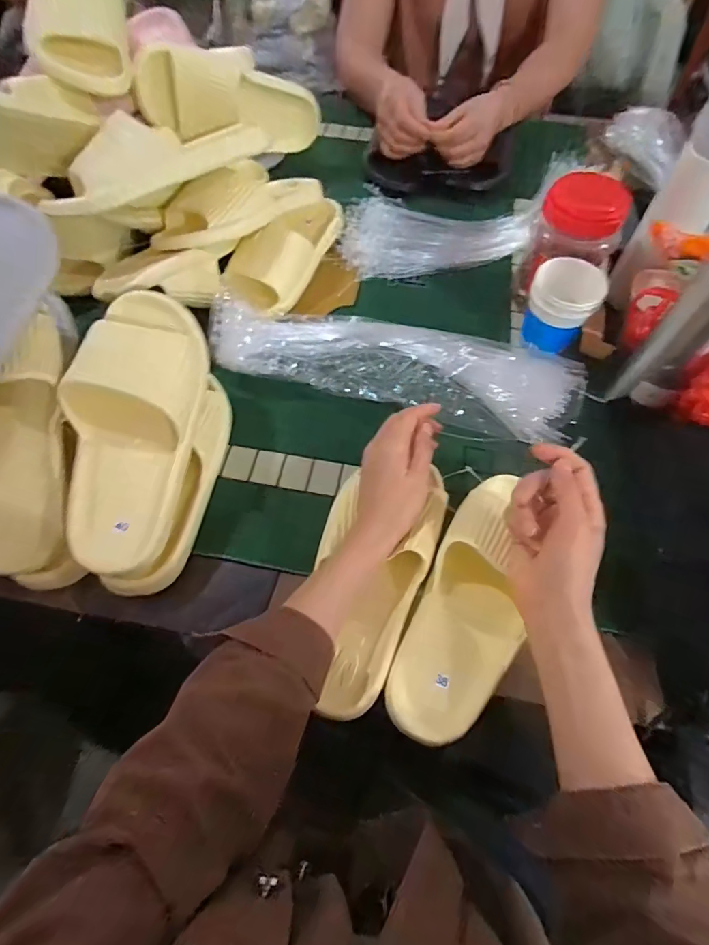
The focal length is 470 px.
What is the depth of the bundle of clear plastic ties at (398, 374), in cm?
52.2
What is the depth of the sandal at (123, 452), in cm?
40.9
